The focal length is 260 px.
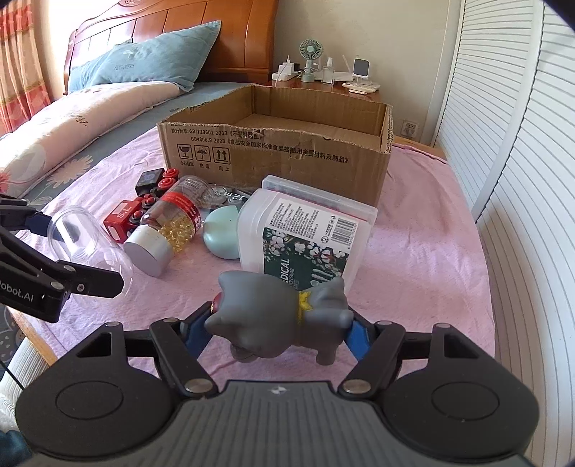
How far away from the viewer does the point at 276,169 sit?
0.836ft

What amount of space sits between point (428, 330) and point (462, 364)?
0.460 ft

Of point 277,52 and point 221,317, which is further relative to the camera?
point 277,52

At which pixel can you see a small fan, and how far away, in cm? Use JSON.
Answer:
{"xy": [309, 58], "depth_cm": 95.5}

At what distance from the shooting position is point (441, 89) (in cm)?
95.5

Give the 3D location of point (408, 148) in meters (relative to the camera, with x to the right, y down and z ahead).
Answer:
(0.227, -0.172, 0.409)

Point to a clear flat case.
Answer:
(323, 198)

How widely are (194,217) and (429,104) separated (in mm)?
1349

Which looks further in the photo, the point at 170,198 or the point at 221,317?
the point at 170,198

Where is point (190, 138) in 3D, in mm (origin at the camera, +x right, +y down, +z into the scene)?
(-95, -116, 261)

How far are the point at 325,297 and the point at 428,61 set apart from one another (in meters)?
1.38

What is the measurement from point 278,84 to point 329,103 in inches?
27.84

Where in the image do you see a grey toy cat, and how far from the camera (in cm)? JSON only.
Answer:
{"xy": [284, 316], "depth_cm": 12.2}

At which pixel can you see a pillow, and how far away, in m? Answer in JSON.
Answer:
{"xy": [144, 65], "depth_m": 0.878}

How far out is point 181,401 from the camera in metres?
0.05

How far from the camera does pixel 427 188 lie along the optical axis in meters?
0.32

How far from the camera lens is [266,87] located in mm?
421

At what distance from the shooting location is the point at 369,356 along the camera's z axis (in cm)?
6.9

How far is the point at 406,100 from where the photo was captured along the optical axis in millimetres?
1086

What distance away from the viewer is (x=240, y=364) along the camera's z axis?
0.16m

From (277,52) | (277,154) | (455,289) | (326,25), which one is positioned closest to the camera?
(455,289)
